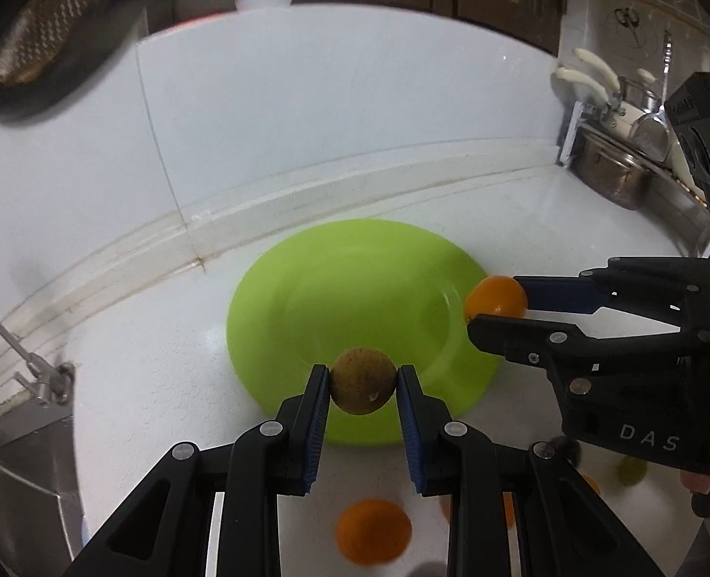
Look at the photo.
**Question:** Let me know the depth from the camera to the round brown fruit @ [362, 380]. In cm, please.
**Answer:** 10.9 centimetres

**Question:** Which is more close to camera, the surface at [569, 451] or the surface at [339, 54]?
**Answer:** The surface at [569, 451]

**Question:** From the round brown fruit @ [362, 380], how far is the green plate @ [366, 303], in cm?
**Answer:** 13.8 centimetres

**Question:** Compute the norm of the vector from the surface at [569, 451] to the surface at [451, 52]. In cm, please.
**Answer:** 41.3 centimetres

